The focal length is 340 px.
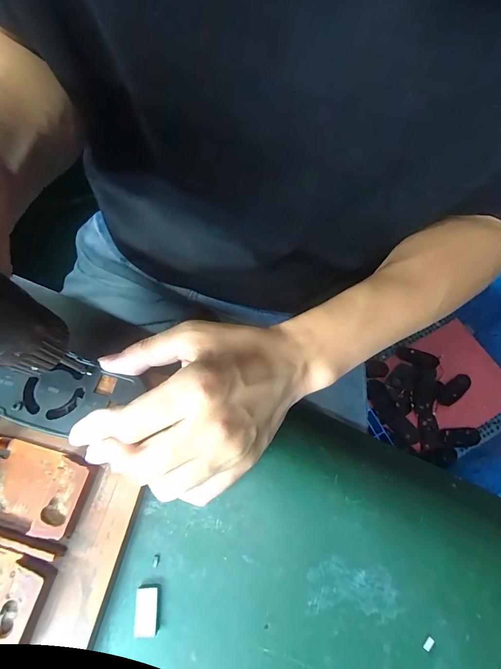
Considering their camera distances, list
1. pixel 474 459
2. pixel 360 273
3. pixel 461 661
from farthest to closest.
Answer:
pixel 474 459 > pixel 360 273 > pixel 461 661

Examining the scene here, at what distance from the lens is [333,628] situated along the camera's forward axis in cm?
18.7

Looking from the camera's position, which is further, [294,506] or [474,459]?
[474,459]

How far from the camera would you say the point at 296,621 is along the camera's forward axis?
189 millimetres

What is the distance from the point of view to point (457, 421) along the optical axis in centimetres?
92.1

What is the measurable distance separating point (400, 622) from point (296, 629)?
57 millimetres

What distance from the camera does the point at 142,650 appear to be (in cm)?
18.6

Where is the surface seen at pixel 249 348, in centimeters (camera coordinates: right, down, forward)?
(0.0, 0.9, 21.1)

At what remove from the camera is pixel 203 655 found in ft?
0.604

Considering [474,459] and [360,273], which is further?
[474,459]

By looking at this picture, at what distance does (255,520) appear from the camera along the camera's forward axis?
0.681 ft

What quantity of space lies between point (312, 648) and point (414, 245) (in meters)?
0.273

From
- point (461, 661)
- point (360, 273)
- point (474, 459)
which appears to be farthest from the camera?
point (474, 459)

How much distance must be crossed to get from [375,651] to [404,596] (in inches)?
1.23

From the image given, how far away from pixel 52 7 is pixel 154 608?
0.349 metres

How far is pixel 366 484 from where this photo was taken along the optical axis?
0.721 ft

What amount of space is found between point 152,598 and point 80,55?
0.339m

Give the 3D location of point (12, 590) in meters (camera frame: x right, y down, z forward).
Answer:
(-0.123, 0.132, 0.175)

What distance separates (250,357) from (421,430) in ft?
2.865

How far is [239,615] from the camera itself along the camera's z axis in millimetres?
191

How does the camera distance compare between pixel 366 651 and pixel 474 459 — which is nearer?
pixel 366 651

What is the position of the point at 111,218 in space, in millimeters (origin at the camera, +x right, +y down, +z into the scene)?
(-160, -134, 391)

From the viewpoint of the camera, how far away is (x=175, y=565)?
201mm
